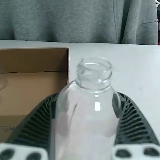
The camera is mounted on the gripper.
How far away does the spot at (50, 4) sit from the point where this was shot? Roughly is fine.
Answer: The camera sees the spot at (50, 4) at a depth of 518 millimeters.
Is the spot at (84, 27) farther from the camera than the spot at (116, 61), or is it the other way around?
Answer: In terms of distance to the camera, between the spot at (84, 27) and the spot at (116, 61) the larger belongs to the spot at (84, 27).
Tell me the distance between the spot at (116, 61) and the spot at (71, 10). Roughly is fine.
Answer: Measured point to point, the spot at (116, 61) and the spot at (71, 10) are 220 millimeters apart.
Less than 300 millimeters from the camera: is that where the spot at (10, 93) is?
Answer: no
